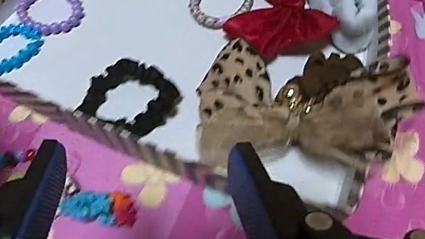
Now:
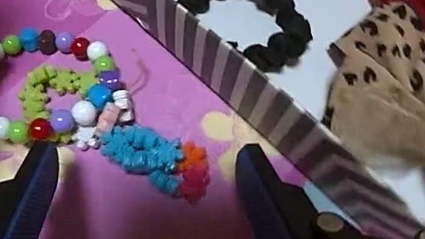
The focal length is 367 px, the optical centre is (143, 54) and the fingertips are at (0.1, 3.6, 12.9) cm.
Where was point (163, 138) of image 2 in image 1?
[98, 193]
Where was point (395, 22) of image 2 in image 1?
[235, 57]
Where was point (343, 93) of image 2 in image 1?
[203, 124]
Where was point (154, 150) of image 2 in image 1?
[94, 202]
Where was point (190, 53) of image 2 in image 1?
[98, 137]
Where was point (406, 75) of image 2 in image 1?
[250, 92]
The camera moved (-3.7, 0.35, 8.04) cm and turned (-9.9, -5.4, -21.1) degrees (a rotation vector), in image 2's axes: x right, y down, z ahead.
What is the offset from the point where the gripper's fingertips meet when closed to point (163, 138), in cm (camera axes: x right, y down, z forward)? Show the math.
In image 1: (98, 193)
Lens distortion: too large to triangulate
Depth ≈ 13.8 cm
Right of the camera = (x - centre x) · depth / focal length = (163 - 143) · 13.8 / 367 = 0.8 cm
Down from the camera = (y - centre y) · depth / focal length = (138 - 54) · 13.8 / 367 = 3.2 cm
Offset = (right, down, depth) - fingertips = (0.8, 3.2, 13.8) - (0.1, 3.6, 12.9) = (0.7, -0.4, 0.9) cm
Would closing now pinch that exact spot? maybe
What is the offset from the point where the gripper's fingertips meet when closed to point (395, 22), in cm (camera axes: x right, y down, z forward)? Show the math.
In image 1: (235, 57)
Lens distortion: too large to triangulate
Depth ≈ 14.4 cm
Right of the camera ≈ 12.0 cm
Down from the camera ≈ -1.5 cm
Offset = (right, down, depth) - fingertips = (12.0, -1.5, 14.4) - (0.1, 3.6, 12.9) = (11.9, -5.1, 1.5) cm
Would closing now pinch that exact spot? no
